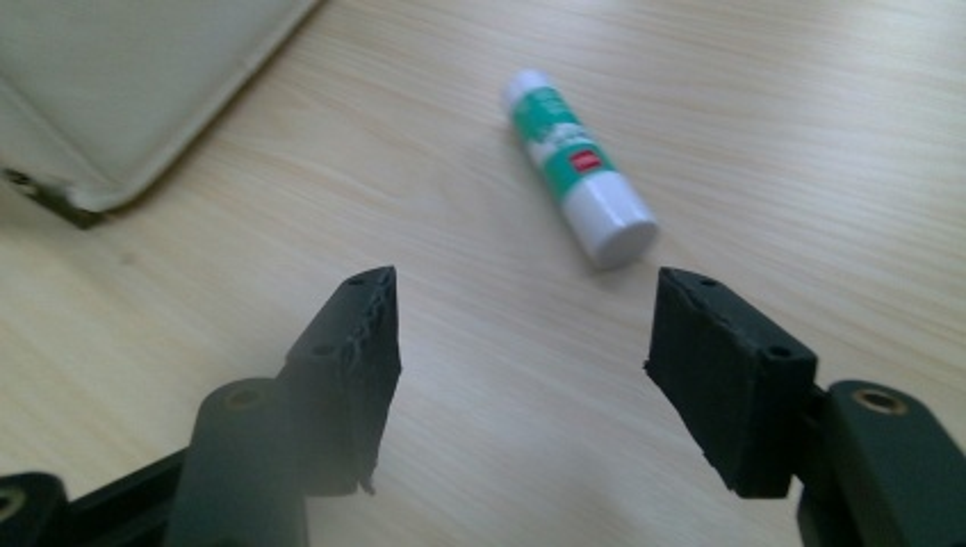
1. How much jaw opening does the glue stick require? Give it in m.
0.023 metres
